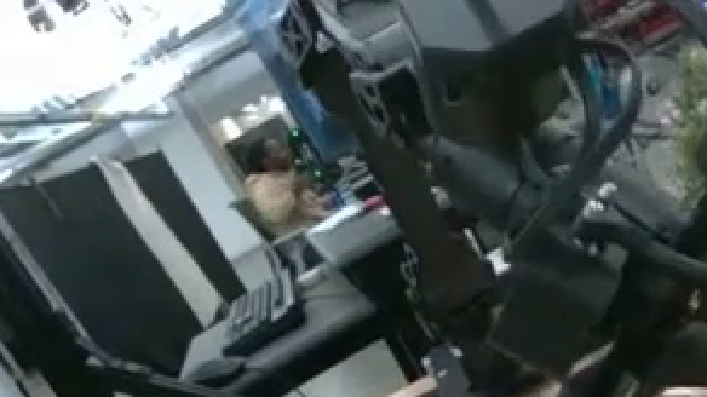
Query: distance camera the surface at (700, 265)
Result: That's 0.269 m.
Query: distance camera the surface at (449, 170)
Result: That's 0.341 m.
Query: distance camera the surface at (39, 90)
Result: That's 4.339 m.
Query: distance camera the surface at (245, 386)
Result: That's 1.146 m.
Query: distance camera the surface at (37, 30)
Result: That's 4.301 m.
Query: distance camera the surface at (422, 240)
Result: That's 0.717 m.
